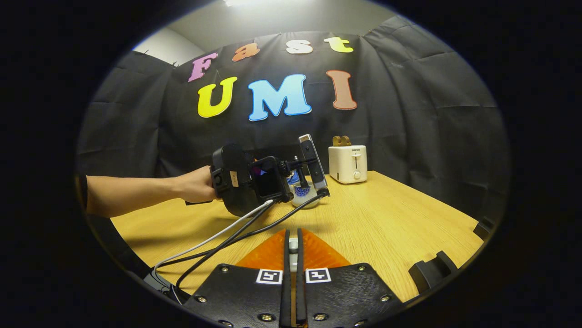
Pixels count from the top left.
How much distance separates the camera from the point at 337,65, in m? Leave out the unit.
0.675
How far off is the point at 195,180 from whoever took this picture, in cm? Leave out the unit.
19.5
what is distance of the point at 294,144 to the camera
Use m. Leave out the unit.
0.746
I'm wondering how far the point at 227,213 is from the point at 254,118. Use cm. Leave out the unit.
59.4
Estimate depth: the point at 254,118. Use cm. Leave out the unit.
73.8
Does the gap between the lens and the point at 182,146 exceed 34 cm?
yep
